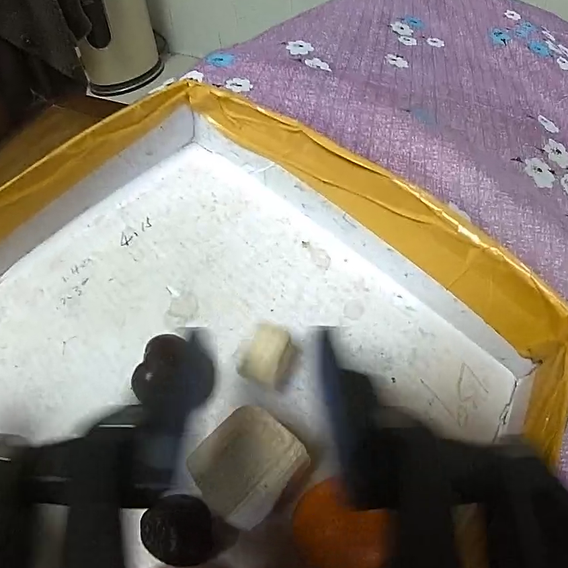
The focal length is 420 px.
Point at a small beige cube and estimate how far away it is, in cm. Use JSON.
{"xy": [266, 361], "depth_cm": 12.8}
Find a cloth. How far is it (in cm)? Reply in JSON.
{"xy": [16, 3], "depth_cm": 61.6}
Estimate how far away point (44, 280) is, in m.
0.172
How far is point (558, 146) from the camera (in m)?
0.216
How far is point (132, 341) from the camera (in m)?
0.154
